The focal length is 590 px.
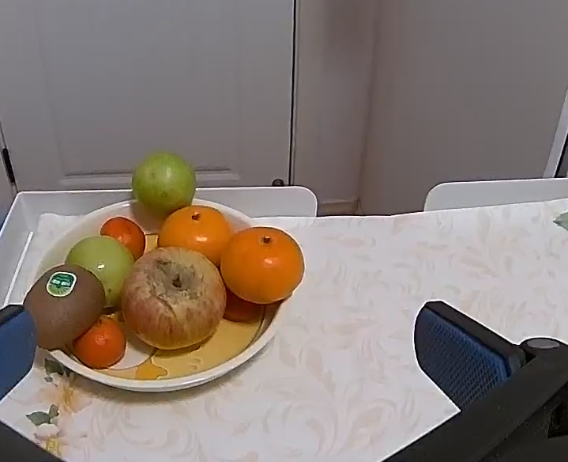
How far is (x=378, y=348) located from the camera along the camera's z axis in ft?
1.40

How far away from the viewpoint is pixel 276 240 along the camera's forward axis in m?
0.40

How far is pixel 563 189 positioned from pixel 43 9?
1139 millimetres

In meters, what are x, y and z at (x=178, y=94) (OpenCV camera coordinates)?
(-0.249, -0.324, 1.364)

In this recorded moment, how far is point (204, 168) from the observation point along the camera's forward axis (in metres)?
1.51

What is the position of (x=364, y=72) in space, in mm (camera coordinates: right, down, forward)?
(198, -377, 1373)

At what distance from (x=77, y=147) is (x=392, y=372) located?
1223 mm

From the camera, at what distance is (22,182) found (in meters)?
1.47

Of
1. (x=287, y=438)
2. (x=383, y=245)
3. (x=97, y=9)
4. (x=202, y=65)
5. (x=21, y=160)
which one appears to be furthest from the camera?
(x=21, y=160)

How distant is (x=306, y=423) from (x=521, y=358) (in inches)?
11.55

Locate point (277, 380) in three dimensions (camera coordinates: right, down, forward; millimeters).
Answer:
(-3, 104, 402)

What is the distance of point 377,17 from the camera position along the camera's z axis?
50.34 inches

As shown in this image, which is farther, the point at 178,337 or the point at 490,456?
the point at 178,337

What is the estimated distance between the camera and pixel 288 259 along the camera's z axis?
15.74 inches

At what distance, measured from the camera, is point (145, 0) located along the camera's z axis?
3.950 feet

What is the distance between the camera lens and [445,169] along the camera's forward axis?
0.95 meters

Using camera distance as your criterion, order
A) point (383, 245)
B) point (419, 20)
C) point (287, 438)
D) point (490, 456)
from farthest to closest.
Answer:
1. point (419, 20)
2. point (383, 245)
3. point (287, 438)
4. point (490, 456)

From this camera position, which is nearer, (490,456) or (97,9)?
(490,456)

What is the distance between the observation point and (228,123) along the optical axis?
142.6cm

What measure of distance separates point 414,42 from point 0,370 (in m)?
1.05

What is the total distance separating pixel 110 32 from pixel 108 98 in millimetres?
174

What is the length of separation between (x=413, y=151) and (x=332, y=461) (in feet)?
2.81

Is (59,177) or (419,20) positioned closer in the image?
(419,20)
